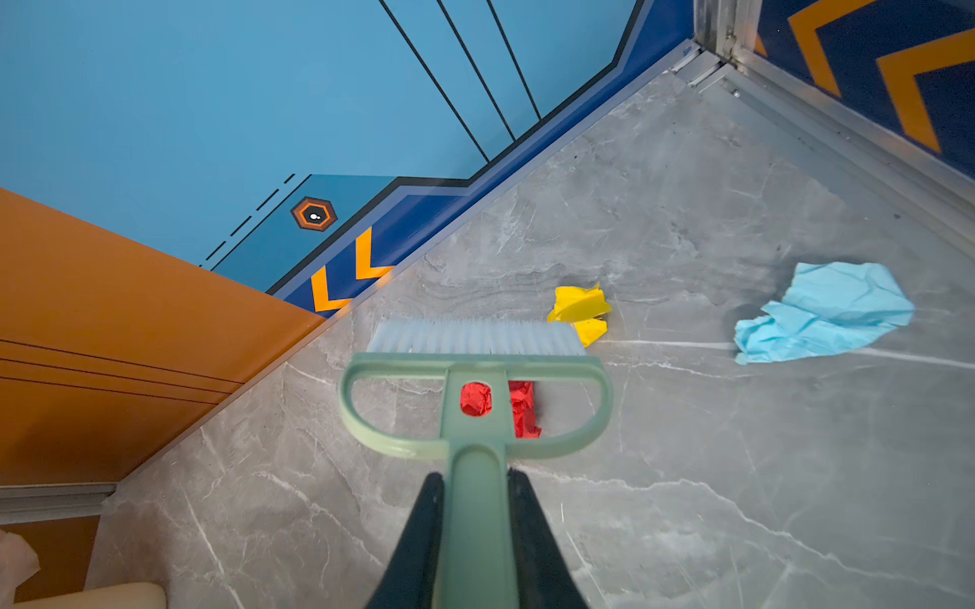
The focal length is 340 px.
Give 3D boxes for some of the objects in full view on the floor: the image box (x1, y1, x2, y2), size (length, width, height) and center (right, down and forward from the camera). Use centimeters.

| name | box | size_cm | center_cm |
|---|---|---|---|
| light blue crumpled paper | [735, 262, 915, 364] | [9.3, 5.0, 2.0] | [21.1, 0.4, 22.8] |
| yellow crumpled paper | [547, 284, 612, 347] | [4.8, 4.4, 1.5] | [8.2, 0.5, 30.3] |

